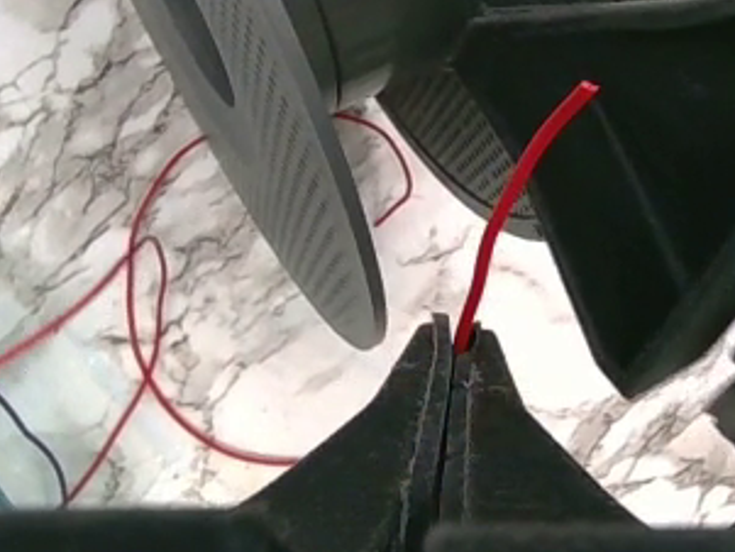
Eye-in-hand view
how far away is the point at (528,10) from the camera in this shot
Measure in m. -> 0.168 meters.
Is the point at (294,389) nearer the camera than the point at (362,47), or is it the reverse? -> The point at (362,47).
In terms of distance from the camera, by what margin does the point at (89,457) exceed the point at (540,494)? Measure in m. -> 0.274 meters.
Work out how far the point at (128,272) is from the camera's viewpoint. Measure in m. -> 0.354 meters.
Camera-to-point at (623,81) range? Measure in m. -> 0.151 meters.
